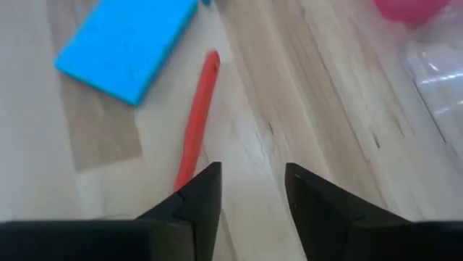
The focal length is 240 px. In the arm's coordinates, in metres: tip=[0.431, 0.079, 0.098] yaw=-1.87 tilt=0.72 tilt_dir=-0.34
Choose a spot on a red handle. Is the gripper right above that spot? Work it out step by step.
Red handle: pixel (197, 123)
Spot straight below the gripper: (243, 190)
Error right in the image ≈ -0.036 m
Error up in the image ≈ 0.049 m
Image right, in the arm's axes = (cos(yaw), sin(yaw)) = (cos(-1.87), sin(-1.87)) = (-0.295, -0.956)
Image up, in the arm's axes = (-sin(yaw), cos(yaw)) = (0.956, -0.295)
Move = error right · image right + error up · image up = -0.036 · (-0.295, -0.956) + 0.049 · (0.956, -0.295) = (0.057, 0.020) m
Target = tip + move = (0.431, 0.079) + (0.057, 0.020) = (0.488, 0.099) m
Distance to move = √(0.057² + 0.020²) = 0.060 m
Lined up (within 0.02 m)? 0.060 ≥ 0.02, so no
